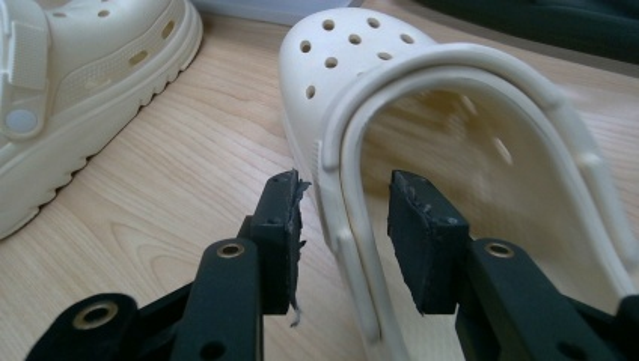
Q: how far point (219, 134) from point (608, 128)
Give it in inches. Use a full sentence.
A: As the crow flies, point (219, 134) to point (608, 128) is 9.6 inches.
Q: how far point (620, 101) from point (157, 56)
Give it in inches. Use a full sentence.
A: As the crow flies, point (620, 101) to point (157, 56) is 12.8 inches.
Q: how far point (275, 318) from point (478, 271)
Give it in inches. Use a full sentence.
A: As the crow flies, point (275, 318) to point (478, 271) is 5.0 inches.
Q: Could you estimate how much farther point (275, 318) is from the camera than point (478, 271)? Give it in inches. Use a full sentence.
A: The depth of point (275, 318) minus the depth of point (478, 271) comes out to 4.0 inches.
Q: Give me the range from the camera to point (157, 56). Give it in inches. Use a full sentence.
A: The distance between the lens and point (157, 56) is 10.5 inches.
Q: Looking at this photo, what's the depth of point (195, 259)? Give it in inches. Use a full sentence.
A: Point (195, 259) has a depth from the camera of 7.6 inches.
